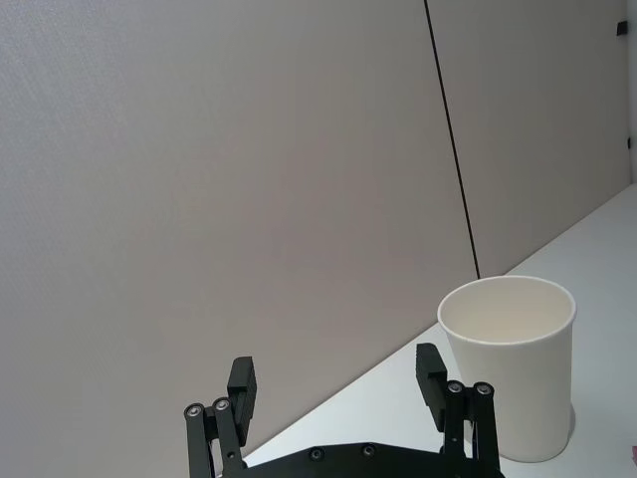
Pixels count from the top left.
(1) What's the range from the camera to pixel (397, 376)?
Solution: I'd estimate 16.4 inches.
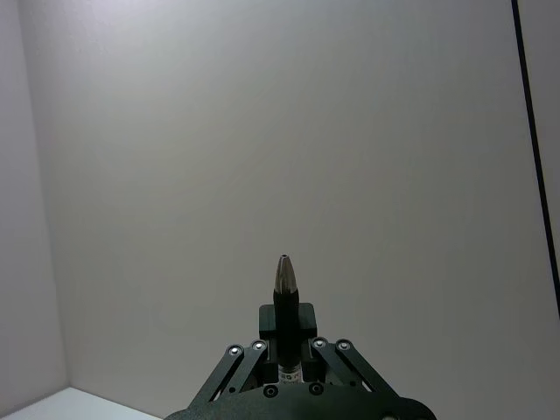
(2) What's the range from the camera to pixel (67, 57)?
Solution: I'd estimate 27.3 inches.
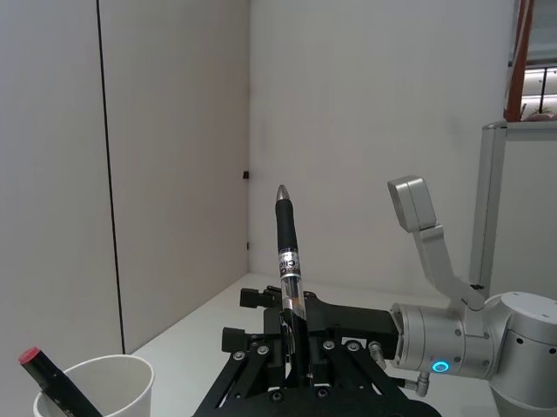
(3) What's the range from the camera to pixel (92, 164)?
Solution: I'd estimate 18.0 inches.
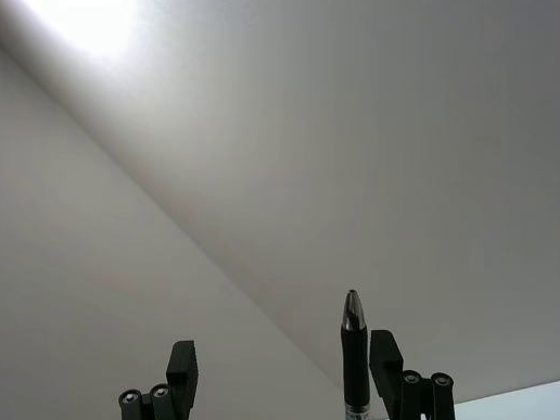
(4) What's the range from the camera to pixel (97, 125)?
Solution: I'd estimate 40.2 inches.
